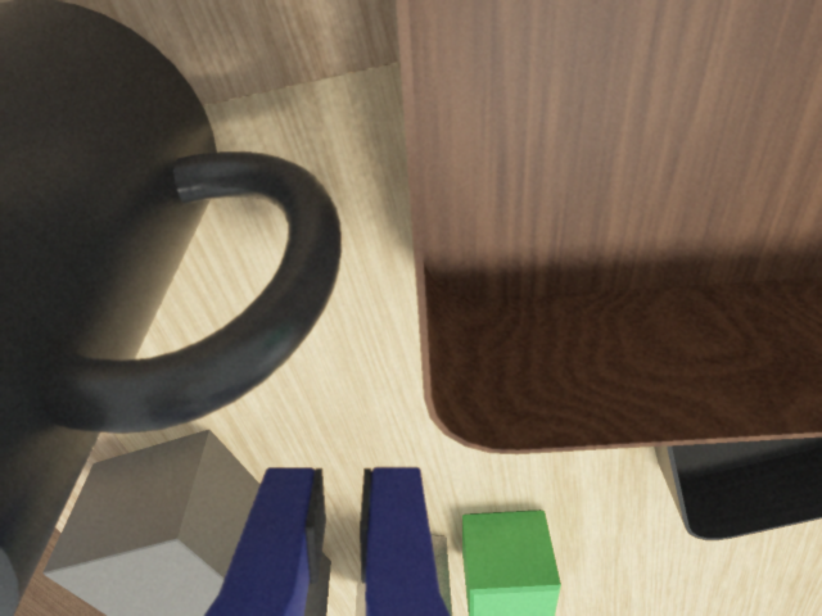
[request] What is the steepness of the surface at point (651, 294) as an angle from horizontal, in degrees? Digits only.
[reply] 89
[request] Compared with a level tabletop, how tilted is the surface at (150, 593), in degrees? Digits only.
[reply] 0
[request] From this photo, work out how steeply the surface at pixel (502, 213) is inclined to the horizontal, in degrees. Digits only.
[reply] 0
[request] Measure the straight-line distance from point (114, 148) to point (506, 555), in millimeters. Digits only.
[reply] 210
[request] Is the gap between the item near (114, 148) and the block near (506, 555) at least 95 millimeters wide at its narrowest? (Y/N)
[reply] Y
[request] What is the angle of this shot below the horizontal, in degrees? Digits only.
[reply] 51
